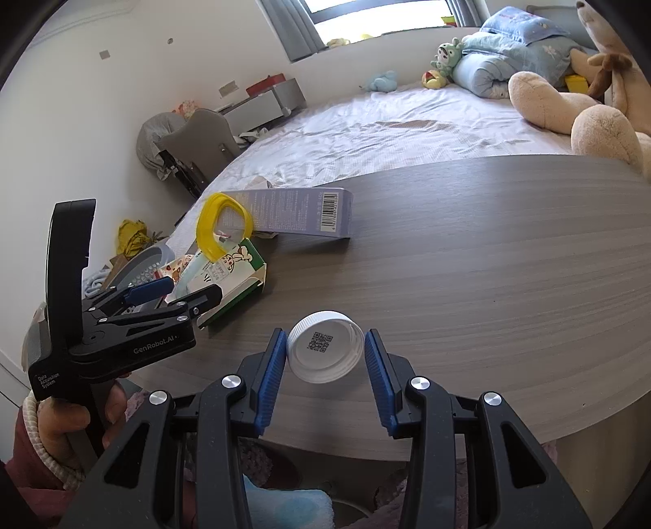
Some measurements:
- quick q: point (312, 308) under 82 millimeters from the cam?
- No.
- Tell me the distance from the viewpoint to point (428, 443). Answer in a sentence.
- The distance from the camera to point (428, 443) is 48 millimeters.
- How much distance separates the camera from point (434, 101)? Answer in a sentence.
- The camera is separated from point (434, 101) by 815 millimeters.
